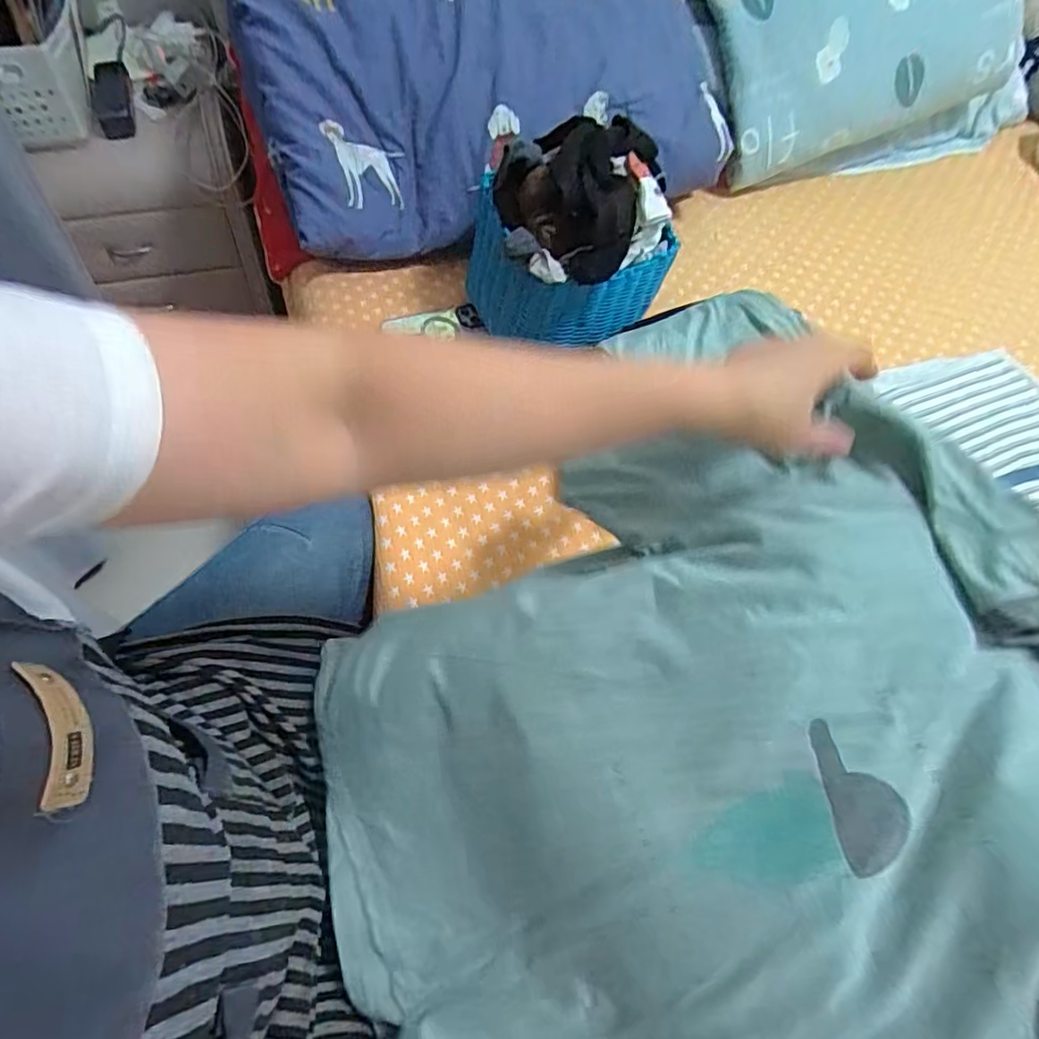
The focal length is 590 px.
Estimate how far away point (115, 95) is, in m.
1.048
